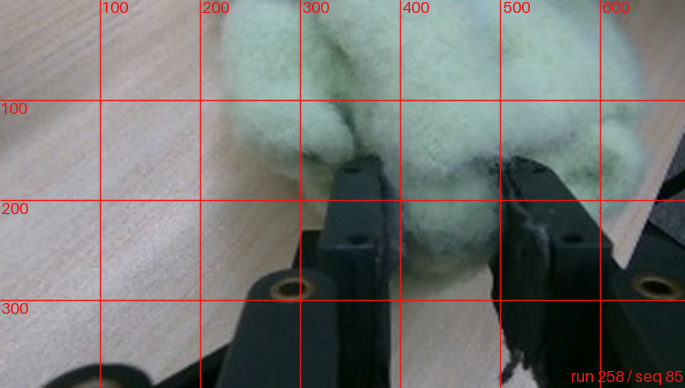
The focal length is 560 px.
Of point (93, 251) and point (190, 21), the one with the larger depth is point (190, 21).
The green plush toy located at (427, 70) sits 102 mm from the camera.
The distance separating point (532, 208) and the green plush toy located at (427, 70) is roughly 37 mm.
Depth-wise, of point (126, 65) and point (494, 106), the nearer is point (494, 106).
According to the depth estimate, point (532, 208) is 77 mm from the camera.
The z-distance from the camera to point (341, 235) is 75 mm.
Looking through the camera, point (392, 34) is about 103 mm away.
